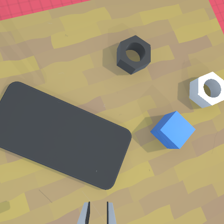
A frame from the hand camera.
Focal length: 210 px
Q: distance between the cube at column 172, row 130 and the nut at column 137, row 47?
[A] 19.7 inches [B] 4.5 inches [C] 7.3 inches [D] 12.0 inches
B
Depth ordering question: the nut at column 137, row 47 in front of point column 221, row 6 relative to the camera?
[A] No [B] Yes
B
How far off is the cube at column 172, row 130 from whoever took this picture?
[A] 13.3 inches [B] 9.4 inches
B
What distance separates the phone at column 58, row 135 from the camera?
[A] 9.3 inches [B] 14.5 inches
A
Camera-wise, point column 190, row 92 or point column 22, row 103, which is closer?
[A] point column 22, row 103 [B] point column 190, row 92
A
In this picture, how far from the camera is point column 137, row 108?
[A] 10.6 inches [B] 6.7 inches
A
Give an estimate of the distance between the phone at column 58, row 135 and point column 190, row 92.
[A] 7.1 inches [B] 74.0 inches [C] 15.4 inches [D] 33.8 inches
A
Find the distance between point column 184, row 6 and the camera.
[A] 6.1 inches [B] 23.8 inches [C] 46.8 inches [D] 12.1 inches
D
